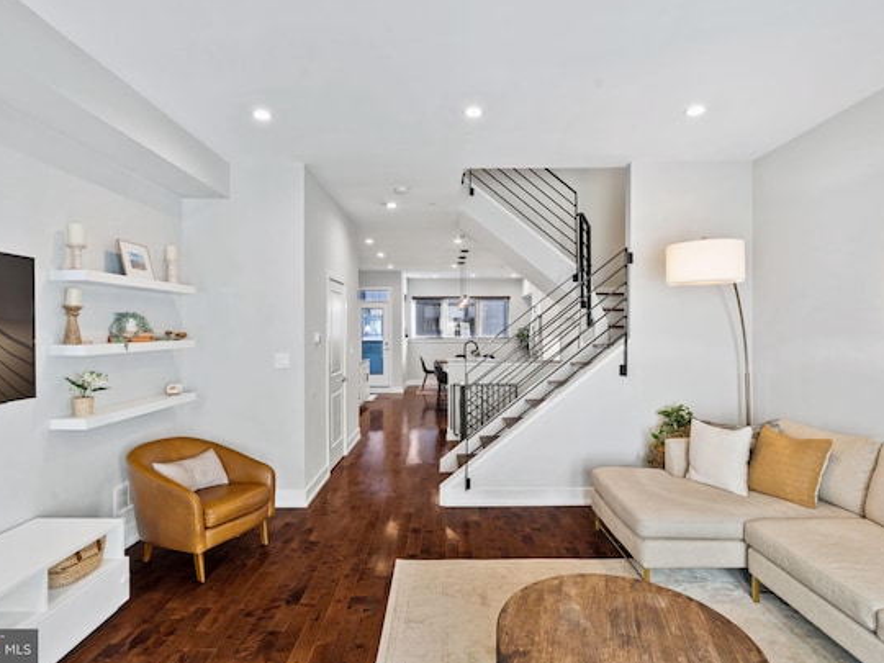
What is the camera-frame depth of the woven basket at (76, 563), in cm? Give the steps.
Opposite edges: (47, 582), (104, 549)
Physical size across the view ≈ 31.7 cm
Size in the image = √((104 − 47)² + (582 − 549)²) = 66 px
Focal length ≈ 490 px
Distance = focal length × physical size ÷ size in the image = 490 × 31.7 ÷ 66 = 235.3 cm
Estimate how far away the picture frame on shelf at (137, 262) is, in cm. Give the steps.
Opposite edges: (119, 239), (152, 279)
Physical size across the view ≈ 35.8 cm
Size in the image = √((152 − 119)² + (279 − 239)²) = 52 px
Distance = focal length × physical size ÷ size in the image = 490 × 35.8 ÷ 52 = 337.3 cm
